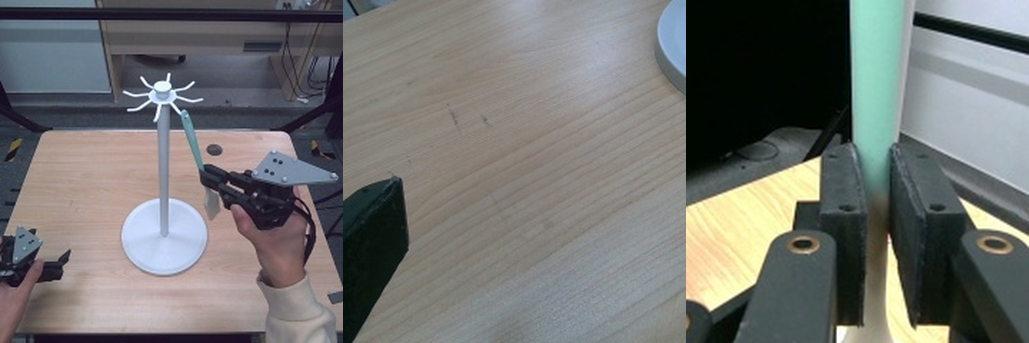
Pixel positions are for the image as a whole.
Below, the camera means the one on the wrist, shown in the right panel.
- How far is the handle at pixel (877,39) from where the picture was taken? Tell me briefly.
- About 0.08 m.
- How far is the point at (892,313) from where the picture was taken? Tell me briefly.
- About 0.47 m.
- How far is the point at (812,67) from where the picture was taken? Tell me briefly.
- About 1.78 m.
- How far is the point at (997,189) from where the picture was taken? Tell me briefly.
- About 1.76 m.
